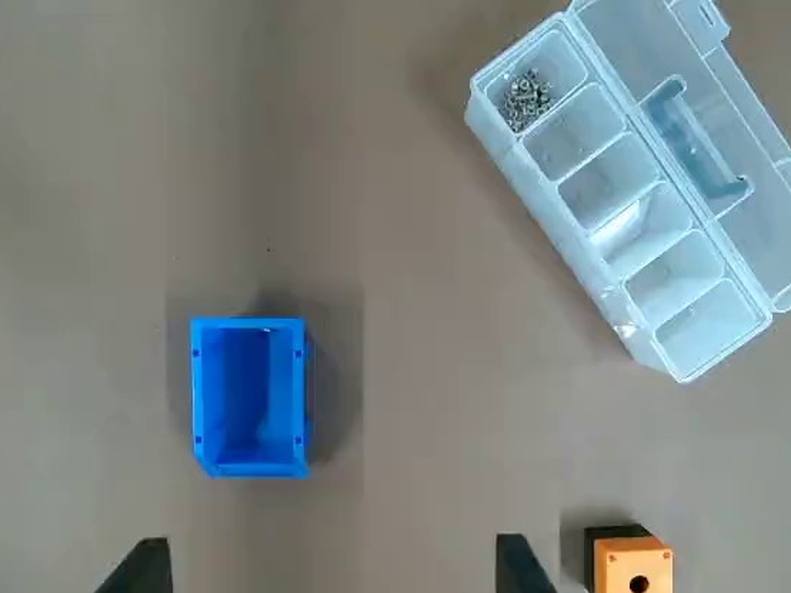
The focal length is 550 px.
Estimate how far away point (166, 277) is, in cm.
62.7
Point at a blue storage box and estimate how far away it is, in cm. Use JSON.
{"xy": [247, 360], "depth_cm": 63.0}
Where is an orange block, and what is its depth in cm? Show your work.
Location: (631, 567)
Edges: (593, 577), (671, 577)
Size in pixels = 671 - 593 = 78 px
True size ≈ 8.0 cm
Distance from the camera = focal length · true size / size in pixels = 550 · 8.0 / 78 = 56.4 cm
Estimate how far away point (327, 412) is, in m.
0.638
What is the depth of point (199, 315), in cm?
63.1
